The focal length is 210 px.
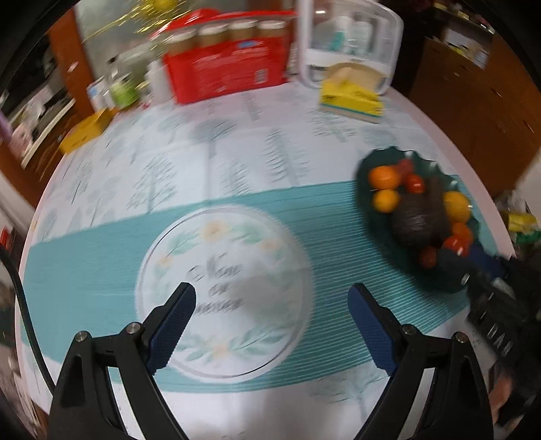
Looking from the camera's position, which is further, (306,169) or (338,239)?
(306,169)

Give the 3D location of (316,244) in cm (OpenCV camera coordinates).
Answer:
(5.4, 1.8, 23.4)

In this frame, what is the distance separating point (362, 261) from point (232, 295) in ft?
0.497

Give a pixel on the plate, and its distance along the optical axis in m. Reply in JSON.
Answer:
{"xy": [367, 200], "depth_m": 0.240}

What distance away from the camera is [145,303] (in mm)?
200

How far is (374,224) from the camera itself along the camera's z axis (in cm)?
22.2

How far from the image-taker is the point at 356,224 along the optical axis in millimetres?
246

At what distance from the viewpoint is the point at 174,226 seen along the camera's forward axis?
9.82 inches

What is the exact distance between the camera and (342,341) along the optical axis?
0.593 ft

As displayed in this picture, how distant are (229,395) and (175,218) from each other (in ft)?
0.727

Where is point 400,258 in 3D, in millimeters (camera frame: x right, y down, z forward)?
(150, 33, 202)

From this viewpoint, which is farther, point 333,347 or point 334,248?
point 334,248

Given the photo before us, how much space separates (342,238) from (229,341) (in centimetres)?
17.1

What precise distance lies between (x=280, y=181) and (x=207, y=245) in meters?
0.130

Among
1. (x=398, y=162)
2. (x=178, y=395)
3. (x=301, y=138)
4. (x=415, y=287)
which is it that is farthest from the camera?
(x=301, y=138)

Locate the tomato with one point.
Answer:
(455, 245)

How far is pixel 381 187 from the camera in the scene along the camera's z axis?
241mm

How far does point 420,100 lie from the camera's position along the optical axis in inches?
52.63

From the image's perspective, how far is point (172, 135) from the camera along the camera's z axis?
35.3 centimetres

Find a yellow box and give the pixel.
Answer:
[86, 130]
